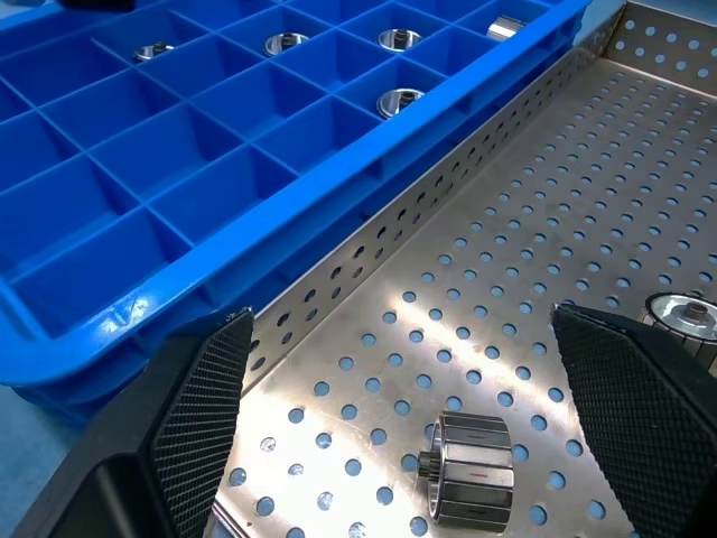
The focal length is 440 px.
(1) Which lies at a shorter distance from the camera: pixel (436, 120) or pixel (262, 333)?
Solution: Pixel (262, 333) is closest.
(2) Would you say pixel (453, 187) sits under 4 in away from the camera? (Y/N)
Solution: N.
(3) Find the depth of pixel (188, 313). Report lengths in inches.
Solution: It's roughly 6.2 in from the lens.
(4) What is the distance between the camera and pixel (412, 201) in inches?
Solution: 8.7 in from the camera.
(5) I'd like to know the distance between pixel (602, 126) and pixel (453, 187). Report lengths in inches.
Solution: About 6.0 in apart.
